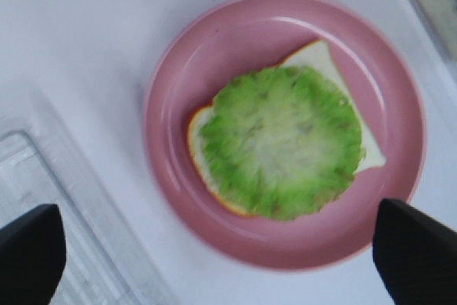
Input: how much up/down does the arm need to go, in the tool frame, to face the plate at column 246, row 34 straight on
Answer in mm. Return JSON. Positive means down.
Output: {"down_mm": -33}
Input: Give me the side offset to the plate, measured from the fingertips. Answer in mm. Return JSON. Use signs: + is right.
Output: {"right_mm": 24}
